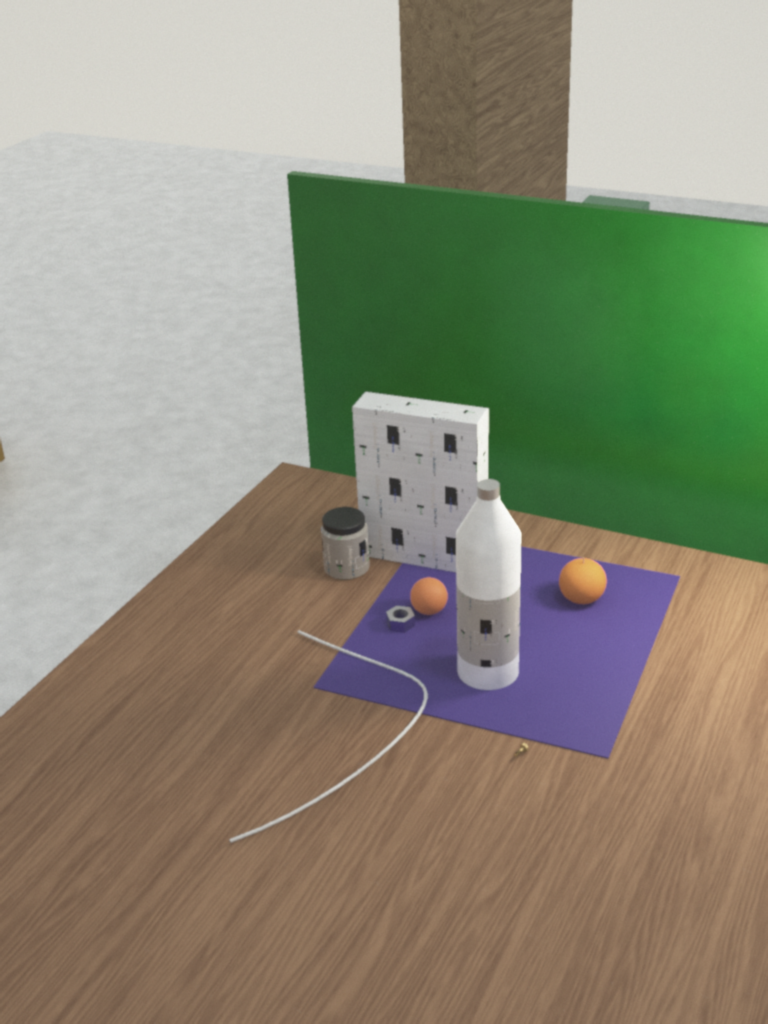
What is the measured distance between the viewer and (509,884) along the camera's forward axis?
1550 millimetres

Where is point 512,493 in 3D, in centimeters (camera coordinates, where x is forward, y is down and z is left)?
(240.4, -3.4, -23.6)

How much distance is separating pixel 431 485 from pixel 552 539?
0.881 ft

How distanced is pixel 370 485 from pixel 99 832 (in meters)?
0.710

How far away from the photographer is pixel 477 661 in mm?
1834

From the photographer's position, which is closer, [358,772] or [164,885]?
[164,885]

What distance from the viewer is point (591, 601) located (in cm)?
200.3

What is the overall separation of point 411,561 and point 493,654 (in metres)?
0.349

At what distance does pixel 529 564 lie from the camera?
6.969ft

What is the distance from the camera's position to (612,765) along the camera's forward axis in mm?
1717

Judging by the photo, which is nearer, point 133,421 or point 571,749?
point 571,749

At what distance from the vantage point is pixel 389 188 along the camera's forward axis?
2.210 metres

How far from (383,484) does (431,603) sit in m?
0.218

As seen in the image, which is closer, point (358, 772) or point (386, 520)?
point (358, 772)

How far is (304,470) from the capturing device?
7.957 ft

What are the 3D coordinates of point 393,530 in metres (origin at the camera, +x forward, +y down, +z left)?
(2.115, 0.030, -0.015)

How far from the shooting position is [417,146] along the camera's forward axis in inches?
115.92
